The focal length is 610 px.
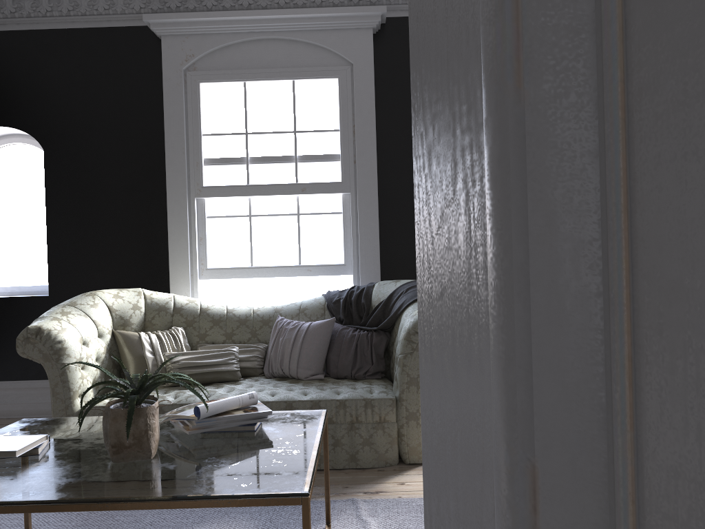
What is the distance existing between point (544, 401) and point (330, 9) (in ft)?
18.1

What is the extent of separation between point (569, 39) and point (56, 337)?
416cm

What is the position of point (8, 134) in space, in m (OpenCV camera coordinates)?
(-3.25, -1.34, 5.76)

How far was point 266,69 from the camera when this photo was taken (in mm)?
5333

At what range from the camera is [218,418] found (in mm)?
2460

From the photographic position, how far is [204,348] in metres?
4.64

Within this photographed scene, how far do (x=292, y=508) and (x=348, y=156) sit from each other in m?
3.15

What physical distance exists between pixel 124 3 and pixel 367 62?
7.31 ft

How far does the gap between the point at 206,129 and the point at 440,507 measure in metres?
5.45

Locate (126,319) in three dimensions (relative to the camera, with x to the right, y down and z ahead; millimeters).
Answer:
(-1683, 316, 4543)

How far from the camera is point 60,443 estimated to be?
2.44 m

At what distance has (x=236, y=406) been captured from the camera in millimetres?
2540

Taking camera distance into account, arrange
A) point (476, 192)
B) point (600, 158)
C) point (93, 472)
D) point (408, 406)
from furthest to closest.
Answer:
1. point (408, 406)
2. point (93, 472)
3. point (476, 192)
4. point (600, 158)

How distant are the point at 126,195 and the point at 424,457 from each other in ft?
18.5

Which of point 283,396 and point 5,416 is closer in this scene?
point 283,396

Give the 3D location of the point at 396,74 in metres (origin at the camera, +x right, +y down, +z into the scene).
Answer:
(0.39, -1.80, 5.43)

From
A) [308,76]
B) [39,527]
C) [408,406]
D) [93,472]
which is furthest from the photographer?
[308,76]

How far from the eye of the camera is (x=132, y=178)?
5.46 meters

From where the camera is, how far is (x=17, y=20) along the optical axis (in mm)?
5425

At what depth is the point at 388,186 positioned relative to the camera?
5.45 meters

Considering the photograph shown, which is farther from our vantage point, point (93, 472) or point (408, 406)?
point (408, 406)

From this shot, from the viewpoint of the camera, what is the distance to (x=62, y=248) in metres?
5.47

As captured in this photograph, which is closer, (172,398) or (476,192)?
(476,192)
